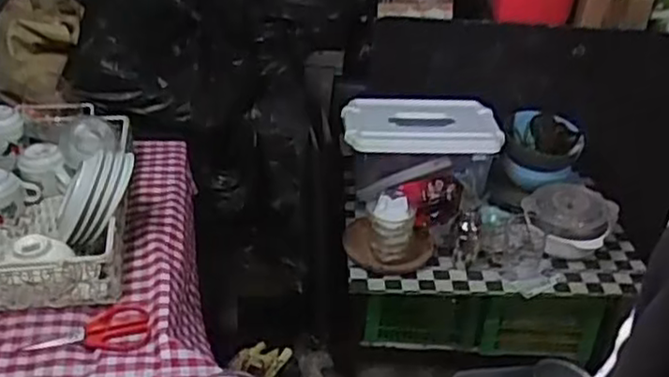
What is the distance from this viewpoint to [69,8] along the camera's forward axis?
51.99 inches

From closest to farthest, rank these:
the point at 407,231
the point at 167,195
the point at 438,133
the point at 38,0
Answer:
1. the point at 167,195
2. the point at 38,0
3. the point at 407,231
4. the point at 438,133

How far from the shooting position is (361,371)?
1.825 meters

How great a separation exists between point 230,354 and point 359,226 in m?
0.418

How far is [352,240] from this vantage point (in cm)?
164.3

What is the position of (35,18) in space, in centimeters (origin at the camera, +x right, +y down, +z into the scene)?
(-53.2, -30.2, 126.4)

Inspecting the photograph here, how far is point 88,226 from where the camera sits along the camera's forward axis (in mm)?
1037

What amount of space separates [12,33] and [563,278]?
1.211m

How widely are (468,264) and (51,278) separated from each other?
980 mm

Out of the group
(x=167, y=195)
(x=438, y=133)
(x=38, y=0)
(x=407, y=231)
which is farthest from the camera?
(x=438, y=133)

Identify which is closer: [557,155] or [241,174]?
[241,174]

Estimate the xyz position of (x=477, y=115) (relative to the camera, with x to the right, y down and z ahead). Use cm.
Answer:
(37.0, -18.7, 183.7)

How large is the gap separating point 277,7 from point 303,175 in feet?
2.002

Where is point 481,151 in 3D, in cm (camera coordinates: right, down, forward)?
(36.1, -9.1, 174.6)

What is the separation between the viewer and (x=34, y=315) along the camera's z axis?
90.2 centimetres

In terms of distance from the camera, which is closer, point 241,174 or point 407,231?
point 241,174

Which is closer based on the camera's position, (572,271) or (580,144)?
(572,271)

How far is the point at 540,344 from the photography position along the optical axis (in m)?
1.724

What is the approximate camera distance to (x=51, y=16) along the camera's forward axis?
4.242 ft

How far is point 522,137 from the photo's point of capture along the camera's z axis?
6.129 ft

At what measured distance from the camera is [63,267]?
0.891 m

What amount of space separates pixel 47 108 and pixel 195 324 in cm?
45.0

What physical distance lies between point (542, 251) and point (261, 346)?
67.2 cm
